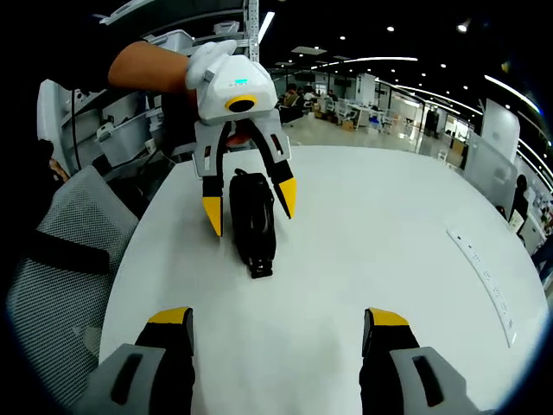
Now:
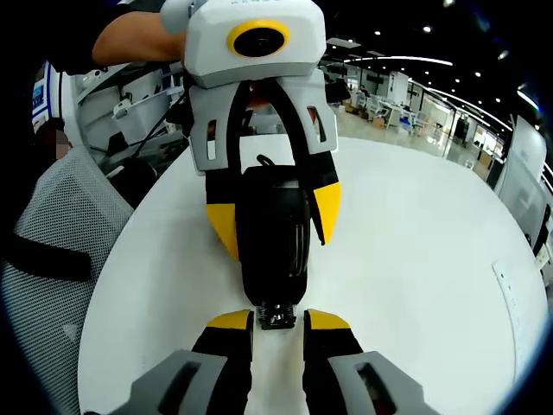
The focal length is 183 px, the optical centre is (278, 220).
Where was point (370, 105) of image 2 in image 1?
[338, 109]
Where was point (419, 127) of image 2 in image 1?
[389, 125]
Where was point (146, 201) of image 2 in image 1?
[148, 211]
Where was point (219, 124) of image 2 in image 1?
[212, 148]
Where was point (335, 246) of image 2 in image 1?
[297, 223]
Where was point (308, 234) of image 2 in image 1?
[271, 206]
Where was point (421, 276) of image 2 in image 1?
[369, 237]
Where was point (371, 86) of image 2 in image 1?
[339, 89]
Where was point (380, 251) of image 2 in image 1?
[332, 223]
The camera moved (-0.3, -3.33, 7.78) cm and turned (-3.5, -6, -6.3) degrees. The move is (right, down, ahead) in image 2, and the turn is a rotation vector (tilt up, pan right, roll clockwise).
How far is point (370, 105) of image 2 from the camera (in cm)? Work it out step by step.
Same point in image 1: (338, 109)
Lens distortion: too large to triangulate
Depth by eye ≈ 328.4 cm
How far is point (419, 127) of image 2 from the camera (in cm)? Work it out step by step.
Same point in image 1: (389, 125)
Lens distortion: too large to triangulate
Depth by eye ≈ 314.1 cm
